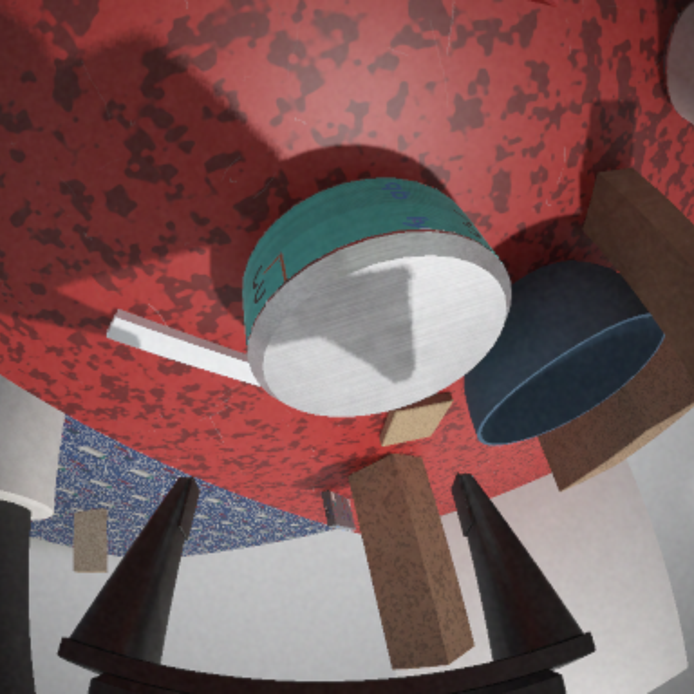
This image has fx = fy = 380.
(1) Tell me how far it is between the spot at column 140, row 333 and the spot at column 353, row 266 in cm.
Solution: 9cm.
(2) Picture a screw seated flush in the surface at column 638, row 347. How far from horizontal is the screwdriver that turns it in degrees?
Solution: 3 degrees.
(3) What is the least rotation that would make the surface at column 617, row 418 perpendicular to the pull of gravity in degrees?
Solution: 90 degrees.
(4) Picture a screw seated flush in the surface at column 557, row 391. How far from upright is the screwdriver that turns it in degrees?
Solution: 78 degrees.
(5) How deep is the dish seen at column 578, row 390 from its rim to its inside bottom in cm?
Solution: 4cm.
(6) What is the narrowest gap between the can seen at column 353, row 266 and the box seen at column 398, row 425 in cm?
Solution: 6cm.
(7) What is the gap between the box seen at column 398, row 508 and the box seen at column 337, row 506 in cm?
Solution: 4cm.
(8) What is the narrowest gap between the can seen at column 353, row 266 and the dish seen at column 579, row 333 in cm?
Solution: 1cm.
